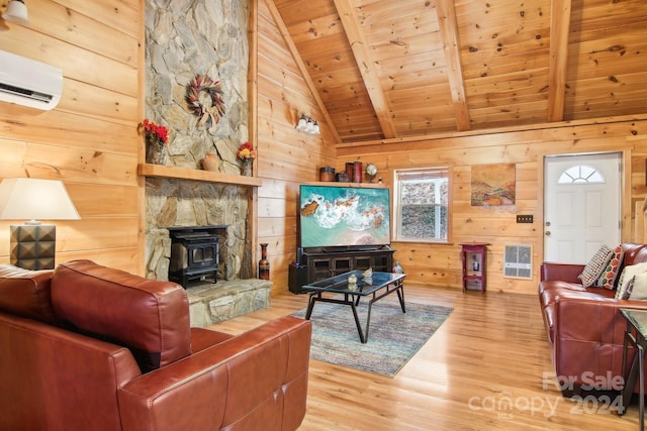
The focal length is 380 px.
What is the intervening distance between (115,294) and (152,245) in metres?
2.54

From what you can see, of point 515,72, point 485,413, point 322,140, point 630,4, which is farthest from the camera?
point 322,140

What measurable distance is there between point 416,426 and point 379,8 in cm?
466

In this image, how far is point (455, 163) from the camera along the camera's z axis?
5.94m

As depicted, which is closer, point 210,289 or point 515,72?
point 210,289

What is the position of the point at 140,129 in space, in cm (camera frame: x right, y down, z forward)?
(-165, -77, 342)

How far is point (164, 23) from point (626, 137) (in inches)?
223

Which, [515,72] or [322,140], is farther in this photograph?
[322,140]

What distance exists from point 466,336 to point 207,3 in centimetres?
444

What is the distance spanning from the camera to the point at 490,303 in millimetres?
4855

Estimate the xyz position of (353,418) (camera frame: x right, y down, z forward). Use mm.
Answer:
(167, 1139, 2129)

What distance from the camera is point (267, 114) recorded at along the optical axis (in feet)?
16.9

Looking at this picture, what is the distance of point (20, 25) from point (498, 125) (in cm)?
569

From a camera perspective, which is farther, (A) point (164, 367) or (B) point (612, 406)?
(B) point (612, 406)

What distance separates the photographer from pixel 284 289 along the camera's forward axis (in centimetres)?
551

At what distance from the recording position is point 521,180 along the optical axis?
215 inches

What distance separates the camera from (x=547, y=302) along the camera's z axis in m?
3.09

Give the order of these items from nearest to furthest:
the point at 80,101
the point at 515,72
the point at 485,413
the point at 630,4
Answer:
the point at 485,413, the point at 80,101, the point at 630,4, the point at 515,72

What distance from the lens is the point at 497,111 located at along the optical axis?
5566 mm

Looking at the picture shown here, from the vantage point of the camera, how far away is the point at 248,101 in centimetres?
489

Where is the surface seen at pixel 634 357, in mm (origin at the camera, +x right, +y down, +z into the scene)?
(1723, 790, 2105)

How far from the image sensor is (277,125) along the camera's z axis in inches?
211

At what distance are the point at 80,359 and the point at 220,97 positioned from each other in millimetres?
3687
